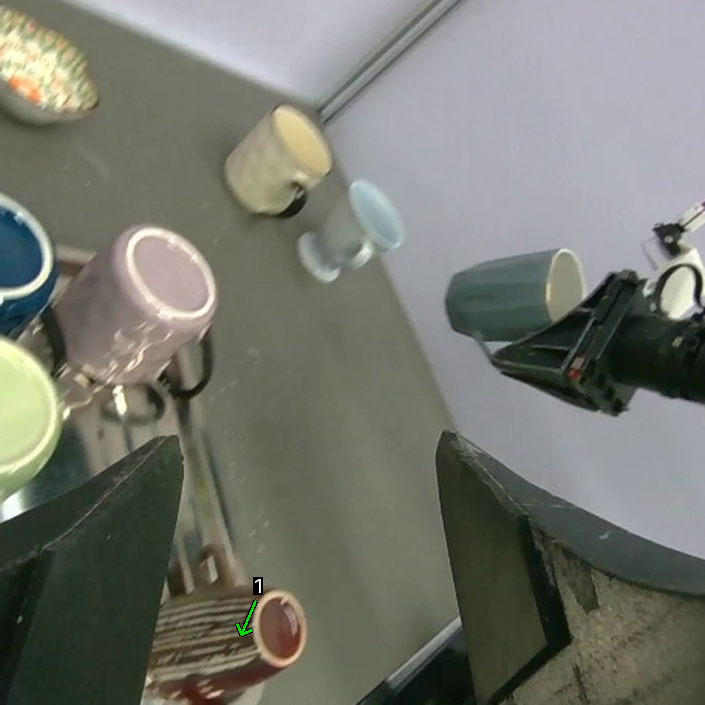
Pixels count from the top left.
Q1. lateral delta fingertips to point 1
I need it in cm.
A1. left 3.6 centimeters

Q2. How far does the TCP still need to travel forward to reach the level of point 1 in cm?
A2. 2.3 centimeters

